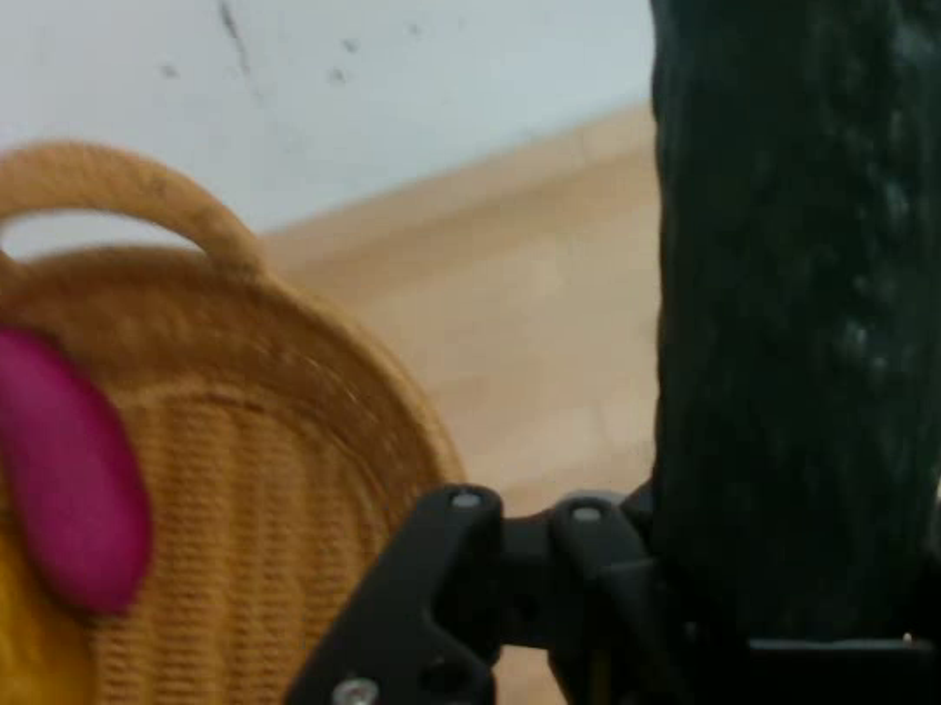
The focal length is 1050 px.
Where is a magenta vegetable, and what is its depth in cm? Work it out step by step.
Position in the image: (72, 469)
Endpoints: (27, 333), (116, 612)
Size in the image = √((116 − 27)² + (612 − 333)²) = 293 px
True size ≈ 10.8 cm
Distance from the camera = focal length × true size ÷ size in the image = 1050 × 10.8 ÷ 293 = 38.7 cm
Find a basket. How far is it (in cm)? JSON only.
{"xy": [287, 443], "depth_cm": 42.5}
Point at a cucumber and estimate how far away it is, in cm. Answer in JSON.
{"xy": [835, 9], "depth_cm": 9.2}
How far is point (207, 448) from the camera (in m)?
0.426
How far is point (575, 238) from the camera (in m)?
0.445
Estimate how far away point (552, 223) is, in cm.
44.7
